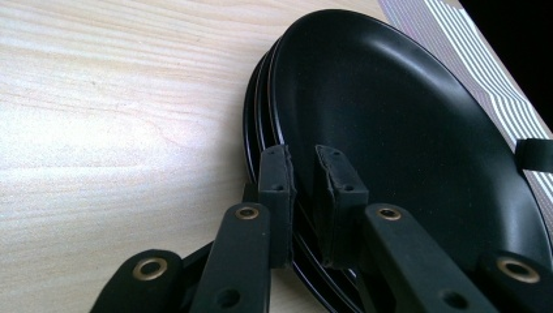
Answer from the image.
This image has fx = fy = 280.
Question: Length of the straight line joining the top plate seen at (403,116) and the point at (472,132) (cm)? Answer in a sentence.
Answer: The estimated distance from the point at (472,132) to the top plate seen at (403,116) is 6.0 cm.

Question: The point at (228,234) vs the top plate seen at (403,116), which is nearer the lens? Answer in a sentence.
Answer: Between the point at (228,234) and the top plate seen at (403,116), the one more in the foreground is the point at (228,234).

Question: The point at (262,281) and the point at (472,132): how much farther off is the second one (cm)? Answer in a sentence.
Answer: Seen from the camera, the point at (472,132) lies further off than the point at (262,281) by about 17.0 cm.

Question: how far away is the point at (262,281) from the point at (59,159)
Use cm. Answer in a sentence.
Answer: The vector from the point at (59,159) to the point at (262,281) has a length of 10.9 cm.

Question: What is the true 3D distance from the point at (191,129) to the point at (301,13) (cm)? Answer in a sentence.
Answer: As the crow flies, the point at (191,129) to the point at (301,13) is 17.9 cm.

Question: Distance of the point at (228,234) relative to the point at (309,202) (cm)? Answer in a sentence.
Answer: A straight line from the point at (309,202) to the point at (228,234) would be 4.5 cm long.

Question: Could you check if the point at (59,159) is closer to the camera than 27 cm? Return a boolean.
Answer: True

